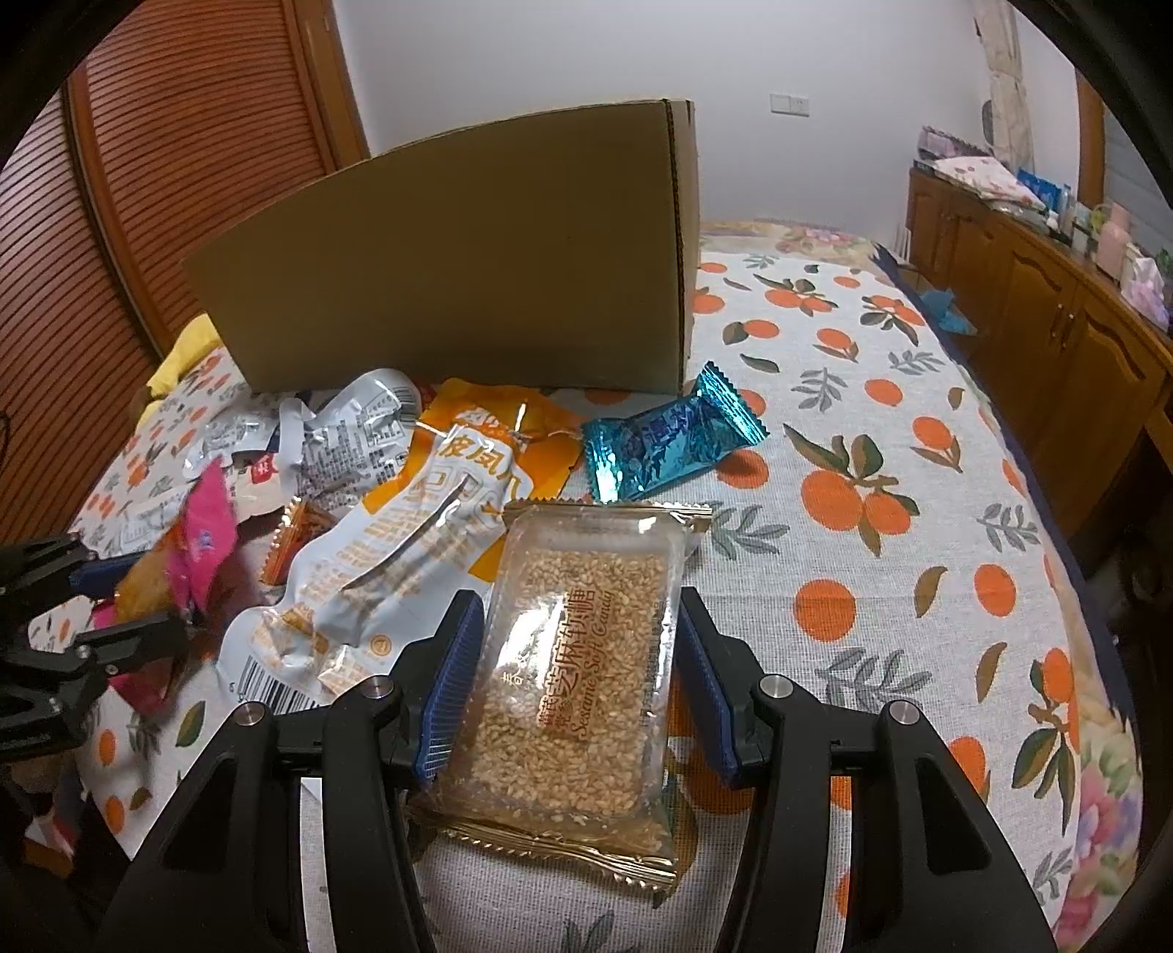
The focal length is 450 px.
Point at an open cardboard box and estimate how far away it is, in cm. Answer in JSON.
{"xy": [455, 257], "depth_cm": 15.9}
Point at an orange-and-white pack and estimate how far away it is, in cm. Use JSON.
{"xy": [411, 558], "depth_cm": 12.3}
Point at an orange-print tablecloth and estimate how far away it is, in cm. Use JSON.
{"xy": [880, 514], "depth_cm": 13.2}
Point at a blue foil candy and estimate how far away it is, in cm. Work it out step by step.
Position in the image: (668, 440)
Opposite edges: (588, 477), (742, 399)
Size in pixels = √((742 - 588)² + (477 - 399)²) = 173 px
True size ≈ 6.2 cm
Distance from the camera = focal length · true size / size in pixels = 450 · 6.2 / 173 = 16.1 cm
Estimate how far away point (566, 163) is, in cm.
12.1
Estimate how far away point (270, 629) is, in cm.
10.3
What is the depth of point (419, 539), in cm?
12.7
